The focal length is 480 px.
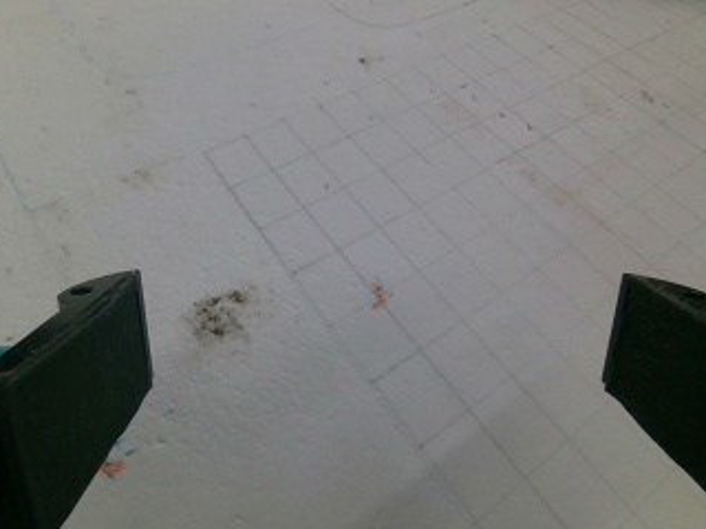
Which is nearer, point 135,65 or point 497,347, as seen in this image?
point 497,347

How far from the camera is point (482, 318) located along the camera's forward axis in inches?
6.65

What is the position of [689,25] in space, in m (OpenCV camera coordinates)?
(0.202, -0.144, 0.296)

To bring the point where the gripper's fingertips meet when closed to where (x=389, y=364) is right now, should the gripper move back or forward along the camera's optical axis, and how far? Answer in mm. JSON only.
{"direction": "forward", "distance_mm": 42}

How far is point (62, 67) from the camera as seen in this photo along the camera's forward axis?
0.220 m

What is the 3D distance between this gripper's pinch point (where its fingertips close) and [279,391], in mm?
53

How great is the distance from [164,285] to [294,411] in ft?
0.207

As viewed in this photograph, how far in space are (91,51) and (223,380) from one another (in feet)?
0.609

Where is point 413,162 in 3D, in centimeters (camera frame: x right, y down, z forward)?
(2.6, -4.4, 20.9)

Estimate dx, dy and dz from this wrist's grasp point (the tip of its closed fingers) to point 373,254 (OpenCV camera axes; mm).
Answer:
(4, -11, 66)

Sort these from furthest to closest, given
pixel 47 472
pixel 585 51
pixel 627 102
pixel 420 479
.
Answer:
pixel 585 51 → pixel 627 102 → pixel 420 479 → pixel 47 472

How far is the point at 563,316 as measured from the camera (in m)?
0.173

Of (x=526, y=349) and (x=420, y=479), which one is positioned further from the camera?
(x=526, y=349)

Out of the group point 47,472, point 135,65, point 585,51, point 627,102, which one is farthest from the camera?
point 585,51

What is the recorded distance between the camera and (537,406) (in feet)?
0.503

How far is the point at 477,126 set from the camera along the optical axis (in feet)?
0.740

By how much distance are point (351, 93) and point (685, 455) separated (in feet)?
0.644

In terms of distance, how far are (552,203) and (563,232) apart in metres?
0.015

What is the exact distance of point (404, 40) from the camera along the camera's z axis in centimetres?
25.9

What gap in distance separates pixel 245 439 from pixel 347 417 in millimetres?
31

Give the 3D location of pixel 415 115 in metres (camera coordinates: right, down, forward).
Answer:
(0.029, -0.070, 0.226)

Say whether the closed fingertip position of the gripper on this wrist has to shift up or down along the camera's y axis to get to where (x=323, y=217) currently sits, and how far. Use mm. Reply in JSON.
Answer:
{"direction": "up", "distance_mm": 26}

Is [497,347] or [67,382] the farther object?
[497,347]

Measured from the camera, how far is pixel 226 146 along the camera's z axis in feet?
0.664

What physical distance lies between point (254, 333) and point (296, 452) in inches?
1.58

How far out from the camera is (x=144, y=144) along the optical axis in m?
0.199

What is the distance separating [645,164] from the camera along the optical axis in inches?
8.76
